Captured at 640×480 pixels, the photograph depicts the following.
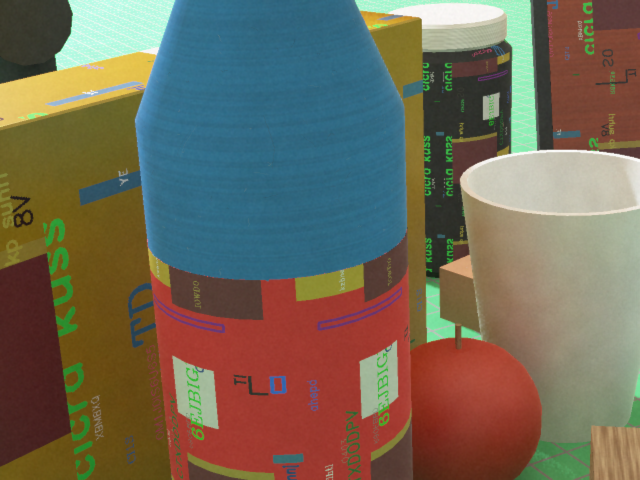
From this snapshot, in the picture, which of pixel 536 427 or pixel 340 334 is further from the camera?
pixel 536 427

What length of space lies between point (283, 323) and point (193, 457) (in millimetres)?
56

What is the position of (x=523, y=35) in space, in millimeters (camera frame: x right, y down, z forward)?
(228, -229, 1343)

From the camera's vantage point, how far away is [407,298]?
1.156 ft

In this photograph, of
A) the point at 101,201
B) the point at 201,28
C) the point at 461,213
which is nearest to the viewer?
the point at 201,28

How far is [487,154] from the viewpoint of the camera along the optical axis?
0.672 meters

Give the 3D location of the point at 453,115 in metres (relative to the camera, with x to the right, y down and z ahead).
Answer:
(0.073, -0.068, 0.658)

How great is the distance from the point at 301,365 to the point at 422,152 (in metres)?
0.212

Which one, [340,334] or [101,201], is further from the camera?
[101,201]

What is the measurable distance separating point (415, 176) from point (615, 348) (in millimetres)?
111

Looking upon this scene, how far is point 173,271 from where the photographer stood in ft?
1.080

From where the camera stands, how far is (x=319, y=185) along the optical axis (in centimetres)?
31.0

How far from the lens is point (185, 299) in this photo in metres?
0.329

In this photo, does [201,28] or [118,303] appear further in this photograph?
[118,303]

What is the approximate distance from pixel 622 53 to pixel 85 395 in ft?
1.613

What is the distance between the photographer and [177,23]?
12.53 inches

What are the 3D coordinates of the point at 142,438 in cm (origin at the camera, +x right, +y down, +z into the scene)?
(-6.4, 7.1, 43.2)

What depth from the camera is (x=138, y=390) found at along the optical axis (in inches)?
16.75

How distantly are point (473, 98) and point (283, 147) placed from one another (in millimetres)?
369

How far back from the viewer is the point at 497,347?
0.483 metres

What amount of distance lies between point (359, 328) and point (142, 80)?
0.135 metres

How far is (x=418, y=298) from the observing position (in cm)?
54.0

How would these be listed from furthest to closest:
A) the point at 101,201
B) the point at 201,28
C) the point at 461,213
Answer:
the point at 461,213 > the point at 101,201 > the point at 201,28
